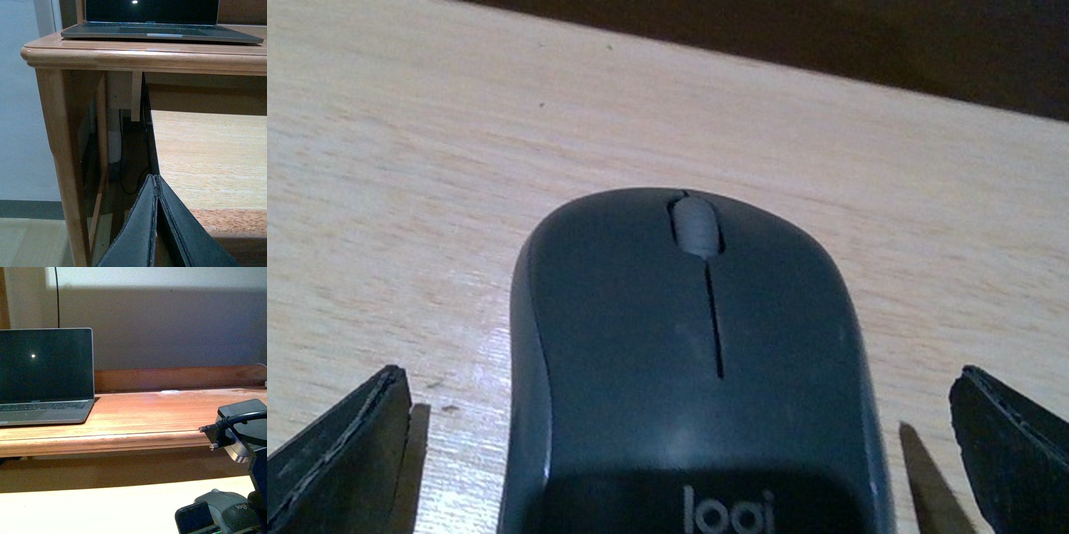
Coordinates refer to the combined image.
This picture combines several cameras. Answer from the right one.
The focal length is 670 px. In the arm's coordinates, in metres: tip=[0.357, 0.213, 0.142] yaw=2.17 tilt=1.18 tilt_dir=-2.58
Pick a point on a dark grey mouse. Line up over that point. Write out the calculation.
Dark grey mouse: at (697, 404)
Where the gripper would land: (673, 394)
Error right in the image ≈ 0.001 m
Error up in the image ≈ -0.007 m
Image right, in the arm's axes = (cos(yaw), sin(yaw)) = (cos(2.17), sin(2.17)) = (-0.564, 0.826)
Image up, in the arm's axes = (-sin(yaw), cos(yaw)) = (-0.826, -0.564)
Move = error right × image right + error up × image up = 0.001 × (-0.564, 0.826) + (-0.007) × (-0.826, -0.564) = (0.005, 0.005) m
New position = tip + move = (0.357, 0.213) + (0.005, 0.005) = (0.362, 0.218) m
Length of the move = √(0.005² + 0.005²) = 0.007 m
Lined up already (within 0.02 m)? 0.007 < 0.02, so yes
